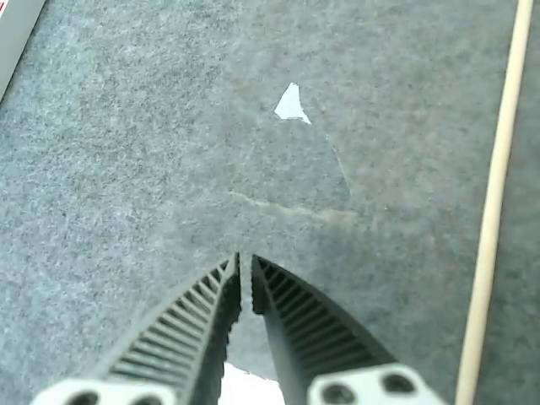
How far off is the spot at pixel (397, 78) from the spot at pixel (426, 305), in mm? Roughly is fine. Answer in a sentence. A string stretched from the spot at pixel (426, 305) to the spot at pixel (397, 78) would measure 102 millimetres.
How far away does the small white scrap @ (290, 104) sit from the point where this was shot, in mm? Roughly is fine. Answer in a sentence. Judging by eye, the small white scrap @ (290, 104) is 190 millimetres from the camera.
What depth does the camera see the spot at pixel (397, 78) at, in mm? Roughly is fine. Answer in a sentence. Measured from the camera, the spot at pixel (397, 78) is 179 millimetres away.
